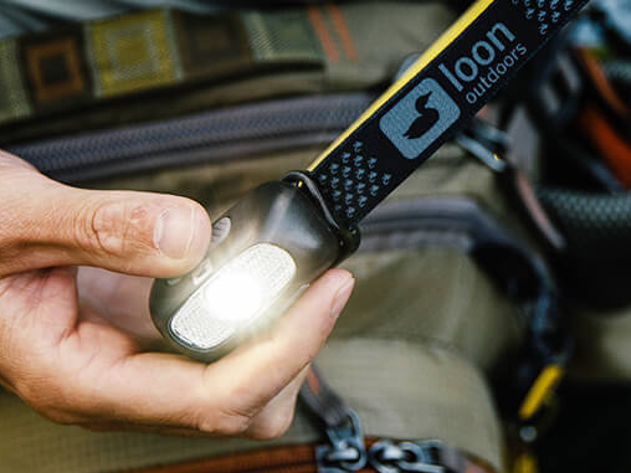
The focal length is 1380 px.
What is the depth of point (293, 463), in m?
0.483
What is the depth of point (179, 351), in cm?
42.3
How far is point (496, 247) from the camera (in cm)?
52.7
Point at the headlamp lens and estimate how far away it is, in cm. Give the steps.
Pixel: (235, 297)
Opposite edges: (179, 340), (290, 253)
Apparent span = √((290 - 179)² + (340 - 253)²) = 141 px
Physical span ≈ 4.2 cm
Depth = focal length × physical span / apparent span = 1380 × 4.2 / 141 = 41.1 cm
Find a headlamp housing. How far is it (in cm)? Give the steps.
Pixel: (249, 271)
Opposite edges: (169, 340), (318, 204)
Apparent span = √((318 - 169)² + (340 - 204)²) = 202 px
Physical span ≈ 6.1 cm
Depth = focal length × physical span / apparent span = 1380 × 6.1 / 202 = 41.7 cm
